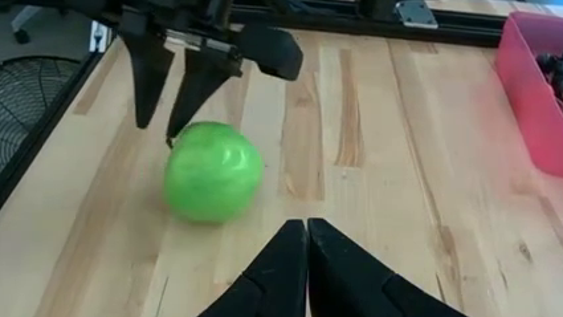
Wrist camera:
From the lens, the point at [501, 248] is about 37.0 centimetres away.
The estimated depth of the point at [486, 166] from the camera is 44.6 centimetres.
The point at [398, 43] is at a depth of 63.0 centimetres.
